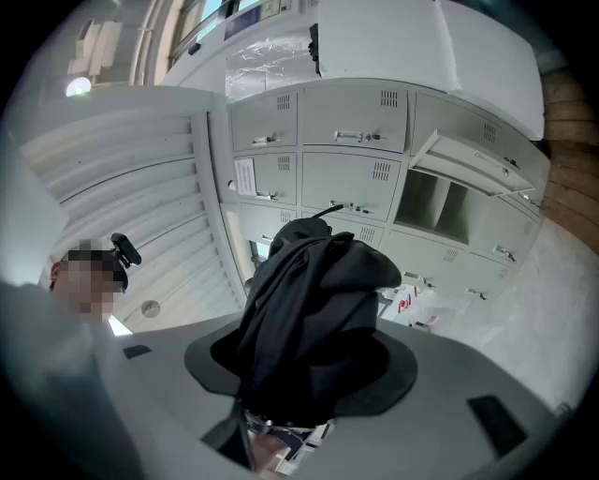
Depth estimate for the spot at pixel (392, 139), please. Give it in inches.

About 15.6 inches.

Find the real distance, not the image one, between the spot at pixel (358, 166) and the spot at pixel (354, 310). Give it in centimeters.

It comes to 59.0 centimeters.

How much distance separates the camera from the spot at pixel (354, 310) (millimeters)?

The spot at pixel (354, 310) sits about 69 millimeters away.

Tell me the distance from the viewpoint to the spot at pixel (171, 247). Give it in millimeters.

1323 millimeters.

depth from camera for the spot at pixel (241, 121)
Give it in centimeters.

It's roughly 59.8 centimeters from the lens.

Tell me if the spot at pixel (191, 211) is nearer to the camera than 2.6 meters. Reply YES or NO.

YES

